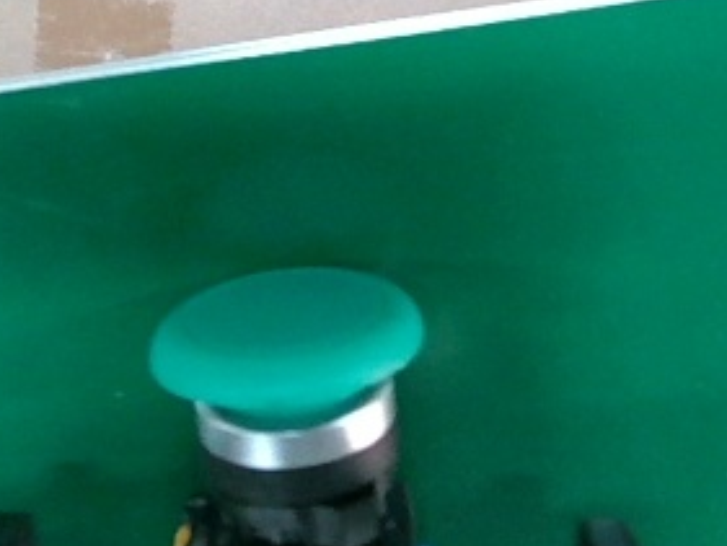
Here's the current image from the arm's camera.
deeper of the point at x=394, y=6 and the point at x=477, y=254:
the point at x=394, y=6
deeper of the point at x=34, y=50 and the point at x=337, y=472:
the point at x=34, y=50
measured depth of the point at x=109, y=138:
152 mm
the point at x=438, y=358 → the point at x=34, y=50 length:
116 mm
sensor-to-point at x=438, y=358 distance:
163 mm
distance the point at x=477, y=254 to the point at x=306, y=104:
36 mm
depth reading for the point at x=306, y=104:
151 mm
